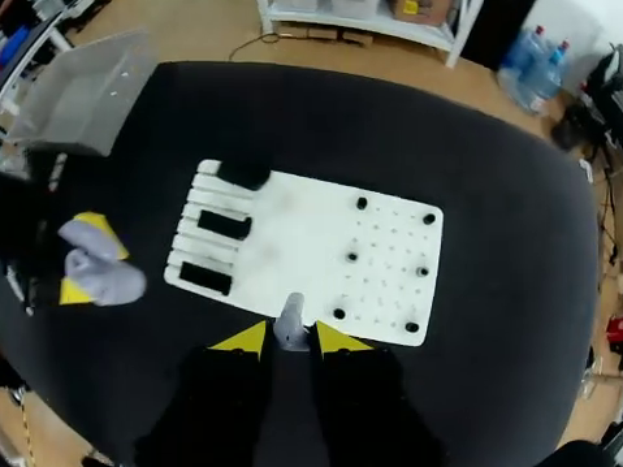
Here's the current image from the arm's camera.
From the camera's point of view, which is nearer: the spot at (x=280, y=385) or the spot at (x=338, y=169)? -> the spot at (x=280, y=385)
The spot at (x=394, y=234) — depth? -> 29.2 cm
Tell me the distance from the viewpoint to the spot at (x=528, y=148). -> 32.3 cm
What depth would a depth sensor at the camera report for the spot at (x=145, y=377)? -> 25.8 cm
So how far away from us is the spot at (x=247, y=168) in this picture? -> 28.4 cm
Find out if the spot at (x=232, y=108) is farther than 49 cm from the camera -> no
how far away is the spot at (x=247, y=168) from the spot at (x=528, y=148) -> 42.5 cm
